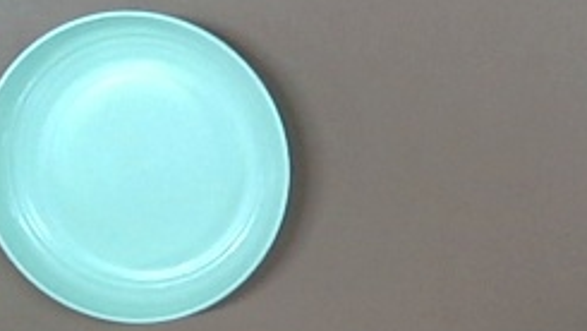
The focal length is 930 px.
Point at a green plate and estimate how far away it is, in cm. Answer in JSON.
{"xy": [132, 152], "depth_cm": 60.2}
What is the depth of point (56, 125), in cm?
60.0
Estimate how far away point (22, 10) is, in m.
0.596
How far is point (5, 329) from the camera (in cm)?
62.8
